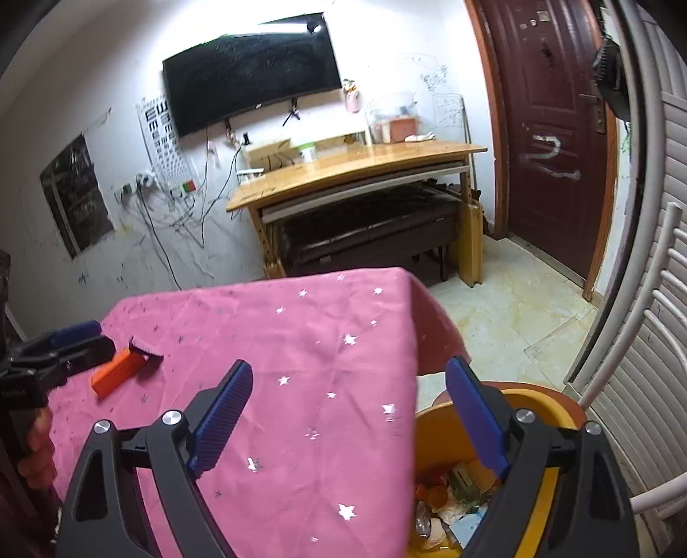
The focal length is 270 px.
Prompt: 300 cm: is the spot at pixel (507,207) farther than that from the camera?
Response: No

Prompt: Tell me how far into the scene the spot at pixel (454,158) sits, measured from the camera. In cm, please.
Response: 104.6 cm

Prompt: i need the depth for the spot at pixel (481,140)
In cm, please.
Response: 152.8 cm

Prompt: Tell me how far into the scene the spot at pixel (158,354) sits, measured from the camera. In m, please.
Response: 0.258 m

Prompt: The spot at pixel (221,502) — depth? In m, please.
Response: 0.123 m

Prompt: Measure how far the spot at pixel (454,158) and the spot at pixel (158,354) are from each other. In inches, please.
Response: 48.3 in

